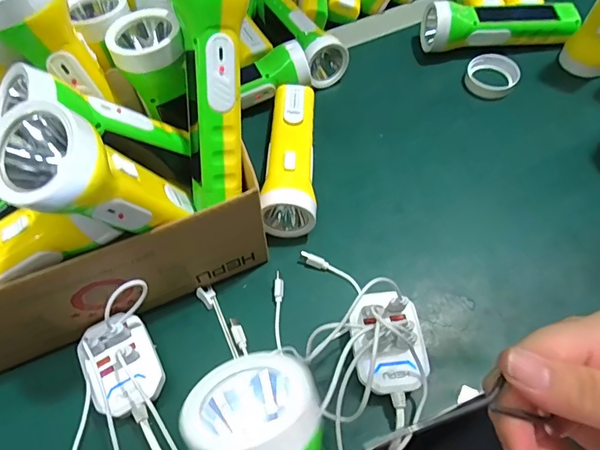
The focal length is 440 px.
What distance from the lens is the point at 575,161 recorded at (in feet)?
1.473

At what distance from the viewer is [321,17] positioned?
0.548m

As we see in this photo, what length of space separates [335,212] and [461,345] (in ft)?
0.525

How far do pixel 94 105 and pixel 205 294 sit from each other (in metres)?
0.177

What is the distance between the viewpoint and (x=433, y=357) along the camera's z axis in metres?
0.356

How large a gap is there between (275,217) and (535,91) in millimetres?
326

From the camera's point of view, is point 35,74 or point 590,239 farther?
point 590,239

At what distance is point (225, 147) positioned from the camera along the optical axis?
311 millimetres

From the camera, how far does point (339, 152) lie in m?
0.468

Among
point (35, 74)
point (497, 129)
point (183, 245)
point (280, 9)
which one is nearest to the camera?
point (35, 74)

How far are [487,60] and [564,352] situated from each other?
41.7cm

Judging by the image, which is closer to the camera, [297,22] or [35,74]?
[35,74]

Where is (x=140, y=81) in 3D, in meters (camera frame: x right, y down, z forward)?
(-0.117, -0.105, 0.320)

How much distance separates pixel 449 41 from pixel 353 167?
19.2cm

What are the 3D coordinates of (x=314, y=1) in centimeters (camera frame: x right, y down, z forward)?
(1.7, -27.5, 55.0)

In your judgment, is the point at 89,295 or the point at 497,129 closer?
the point at 89,295

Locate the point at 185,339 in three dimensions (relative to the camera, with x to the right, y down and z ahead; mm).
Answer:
(-97, 96, 365)

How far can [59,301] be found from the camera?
0.309 m

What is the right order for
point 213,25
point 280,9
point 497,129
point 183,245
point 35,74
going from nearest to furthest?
point 35,74 → point 213,25 → point 183,245 → point 497,129 → point 280,9

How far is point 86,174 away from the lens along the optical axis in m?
0.210

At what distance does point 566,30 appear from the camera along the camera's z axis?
1.692ft

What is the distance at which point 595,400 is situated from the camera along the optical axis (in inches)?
6.50

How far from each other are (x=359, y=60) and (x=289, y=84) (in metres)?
0.108
